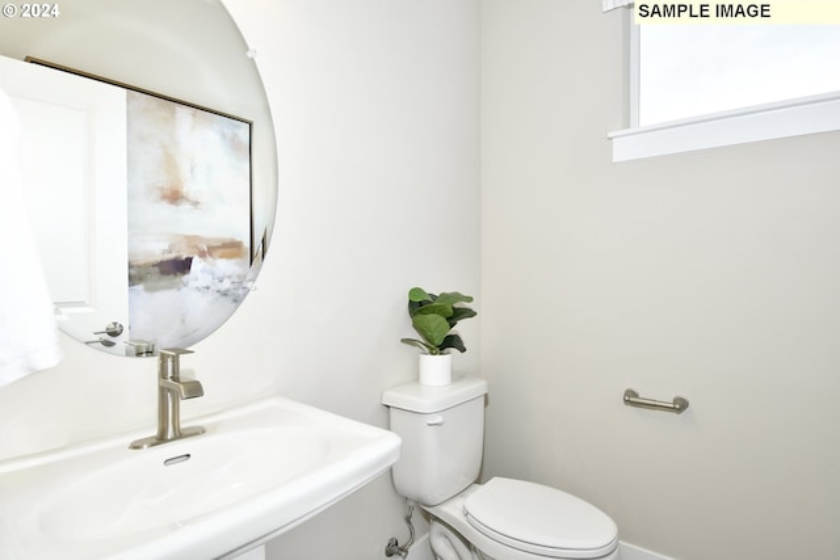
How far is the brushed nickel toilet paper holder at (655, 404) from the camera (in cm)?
155.2
